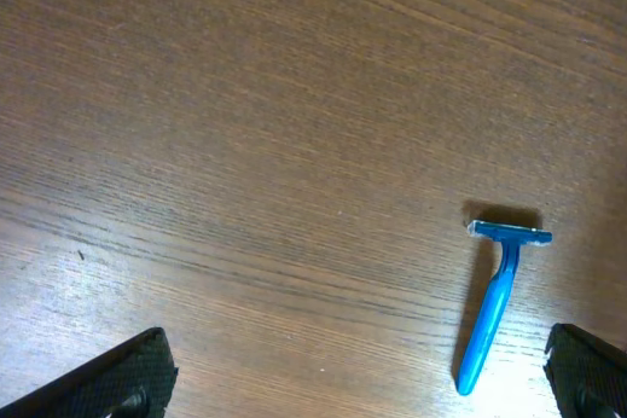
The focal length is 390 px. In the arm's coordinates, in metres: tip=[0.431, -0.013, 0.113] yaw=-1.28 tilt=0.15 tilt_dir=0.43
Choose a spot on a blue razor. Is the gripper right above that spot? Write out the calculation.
Blue razor: at (497, 297)
Going straight down, the gripper lands at: (368, 204)
Offset right in the image ~ 0.069 m
Offset up in the image ~ -0.048 m
Image right, in the arm's axes = (cos(yaw), sin(yaw)) = (cos(-1.28), sin(-1.28)) = (0.287, -0.958)
Image up, in the arm's axes = (-sin(yaw), cos(yaw)) = (0.958, 0.287)
Move = offset right * image right + offset up * image up = 0.069 * (0.287, -0.958) + (-0.048) * (0.958, 0.287) = (-0.026, -0.080) m
Goal = tip + move = (0.431, -0.013) + (-0.026, -0.080) = (0.405, -0.093) m
Distance to move = sqrt((-0.026)**2 + (-0.080)**2) = 0.084 m
Lined up (within 0.02 m)? 0.084 >= 0.02, so no
